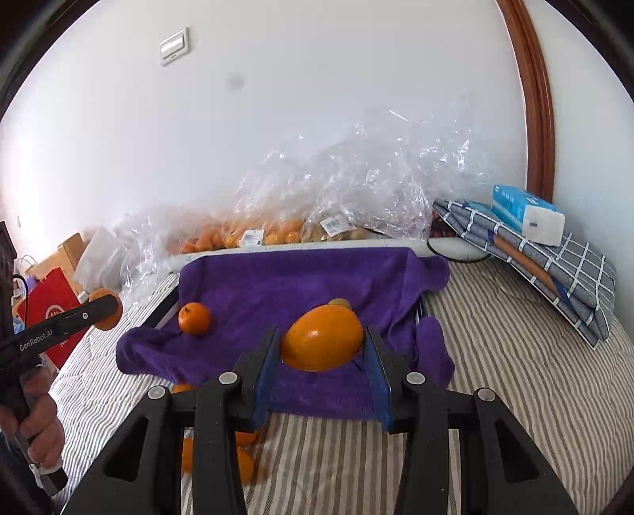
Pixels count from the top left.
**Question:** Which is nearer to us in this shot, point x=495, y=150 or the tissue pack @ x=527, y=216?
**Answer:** tissue pack @ x=527, y=216

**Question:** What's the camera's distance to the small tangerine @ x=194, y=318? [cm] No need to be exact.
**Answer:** 25

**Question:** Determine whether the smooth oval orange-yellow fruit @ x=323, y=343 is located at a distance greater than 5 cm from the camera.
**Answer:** Yes

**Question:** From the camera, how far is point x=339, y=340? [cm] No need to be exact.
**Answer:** 10

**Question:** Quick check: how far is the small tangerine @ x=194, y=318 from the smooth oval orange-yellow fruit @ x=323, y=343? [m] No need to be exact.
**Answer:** 0.21

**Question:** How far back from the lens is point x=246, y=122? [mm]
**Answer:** 421

